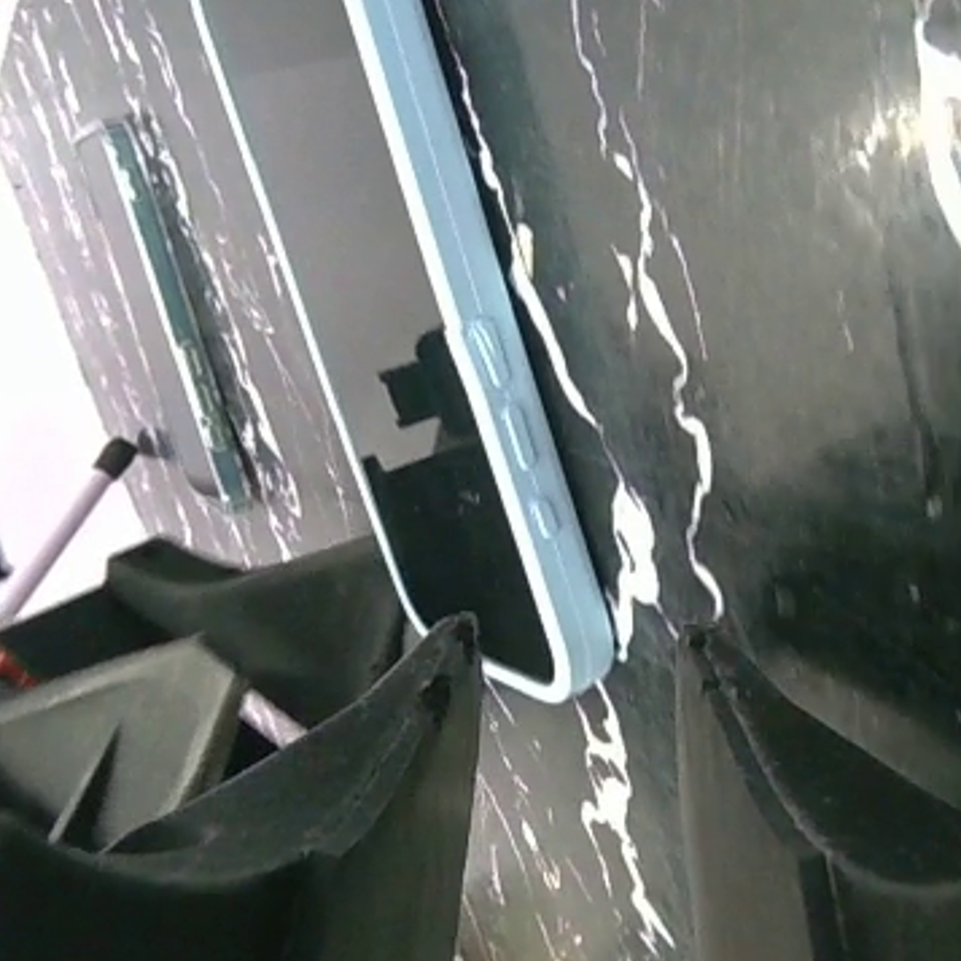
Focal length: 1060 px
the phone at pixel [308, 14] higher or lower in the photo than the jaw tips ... Higher.
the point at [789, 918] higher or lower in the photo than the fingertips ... Lower.
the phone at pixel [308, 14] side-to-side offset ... 4.4 cm left.
